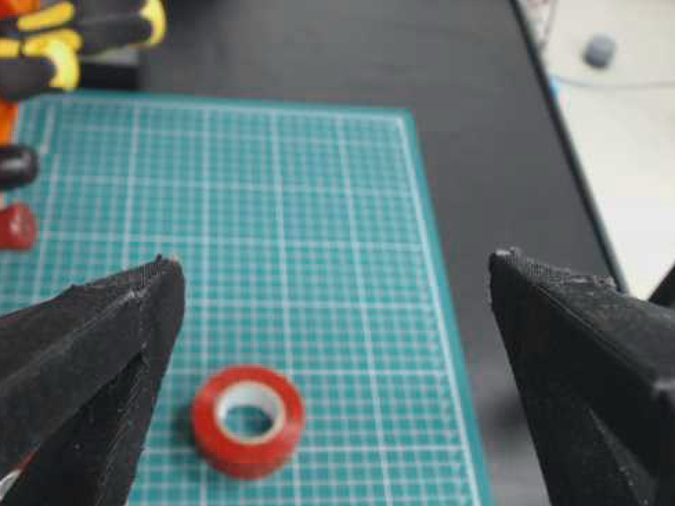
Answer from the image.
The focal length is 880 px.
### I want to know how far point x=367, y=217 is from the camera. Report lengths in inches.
Depth: 24.2 inches.

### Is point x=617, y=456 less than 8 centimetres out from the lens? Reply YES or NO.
NO

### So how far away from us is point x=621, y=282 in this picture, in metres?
It's about 0.610 metres away.

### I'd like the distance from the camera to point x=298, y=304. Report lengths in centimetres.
It's about 55.6 centimetres away.

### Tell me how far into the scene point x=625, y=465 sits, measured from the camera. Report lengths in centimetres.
Somewhere near 12.8 centimetres.

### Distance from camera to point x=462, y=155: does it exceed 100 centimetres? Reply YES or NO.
NO

